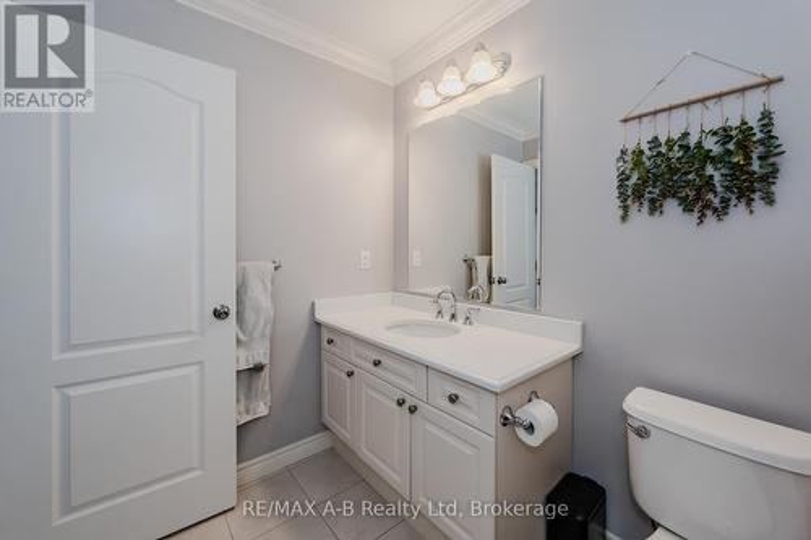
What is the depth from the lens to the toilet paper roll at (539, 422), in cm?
105.6
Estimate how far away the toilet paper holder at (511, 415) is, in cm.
107.1
